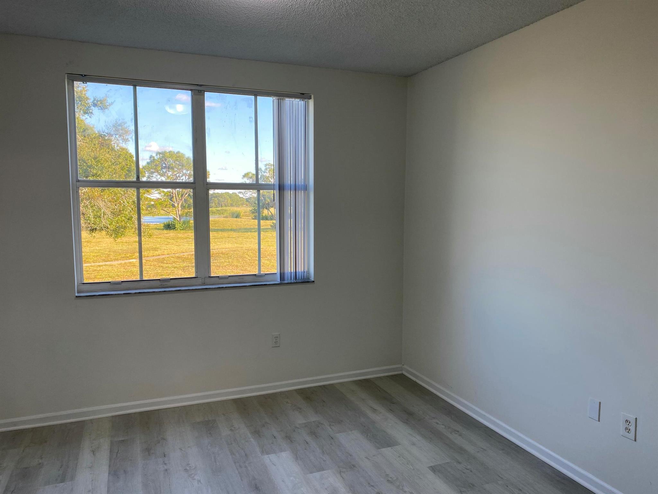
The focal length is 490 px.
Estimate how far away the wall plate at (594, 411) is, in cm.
277.7
